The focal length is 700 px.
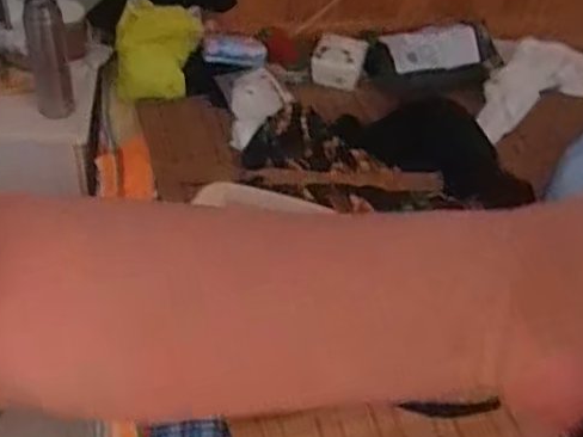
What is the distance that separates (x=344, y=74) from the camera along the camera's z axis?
1626mm

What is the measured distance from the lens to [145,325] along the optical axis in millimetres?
231

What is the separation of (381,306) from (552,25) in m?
1.84

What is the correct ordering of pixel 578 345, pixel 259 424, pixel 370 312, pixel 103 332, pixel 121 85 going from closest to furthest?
1. pixel 578 345
2. pixel 370 312
3. pixel 103 332
4. pixel 259 424
5. pixel 121 85

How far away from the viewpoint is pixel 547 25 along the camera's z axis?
1874 mm

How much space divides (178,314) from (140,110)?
4.457ft

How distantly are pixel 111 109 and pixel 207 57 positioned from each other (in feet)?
0.83

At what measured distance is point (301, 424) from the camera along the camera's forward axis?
0.97 m

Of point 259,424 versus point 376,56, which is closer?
point 259,424

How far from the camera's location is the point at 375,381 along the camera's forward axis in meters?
0.23

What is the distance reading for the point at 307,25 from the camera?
5.632ft

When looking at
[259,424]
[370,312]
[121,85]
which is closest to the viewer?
[370,312]

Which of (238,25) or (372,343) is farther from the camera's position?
(238,25)

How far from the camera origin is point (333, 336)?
220mm

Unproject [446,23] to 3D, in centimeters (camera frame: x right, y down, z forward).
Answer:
(37.1, -48.1, 181.6)

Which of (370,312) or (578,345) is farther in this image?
(370,312)

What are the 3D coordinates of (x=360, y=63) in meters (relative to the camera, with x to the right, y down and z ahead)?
(0.148, -0.351, 1.641)

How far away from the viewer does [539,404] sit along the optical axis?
0.20m

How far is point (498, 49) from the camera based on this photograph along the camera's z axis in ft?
5.43

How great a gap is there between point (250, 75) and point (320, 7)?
0.29m

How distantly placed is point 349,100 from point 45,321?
1.42 m

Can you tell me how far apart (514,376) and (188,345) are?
0.330 feet

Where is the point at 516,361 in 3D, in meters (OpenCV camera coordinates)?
(0.061, 0.040, 0.203)
